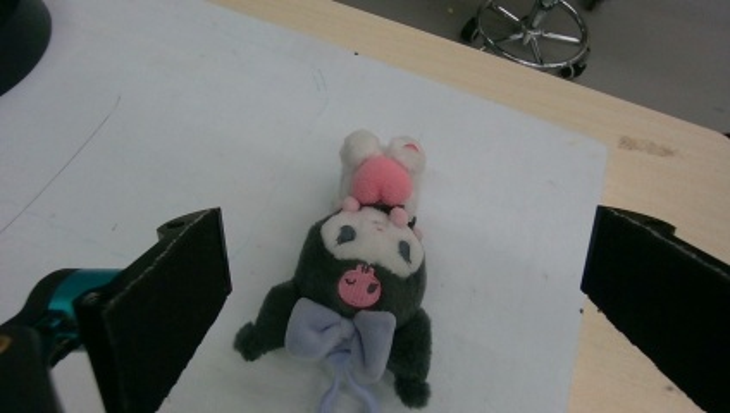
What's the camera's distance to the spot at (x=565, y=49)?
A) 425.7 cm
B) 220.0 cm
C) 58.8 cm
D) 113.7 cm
D)
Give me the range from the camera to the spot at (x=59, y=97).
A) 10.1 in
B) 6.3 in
A)
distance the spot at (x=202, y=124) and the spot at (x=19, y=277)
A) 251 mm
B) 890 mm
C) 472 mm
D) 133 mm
D)
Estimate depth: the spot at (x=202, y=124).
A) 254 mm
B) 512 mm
A)
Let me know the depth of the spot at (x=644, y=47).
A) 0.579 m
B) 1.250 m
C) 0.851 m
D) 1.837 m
B)
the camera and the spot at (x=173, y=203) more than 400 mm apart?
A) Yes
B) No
B)
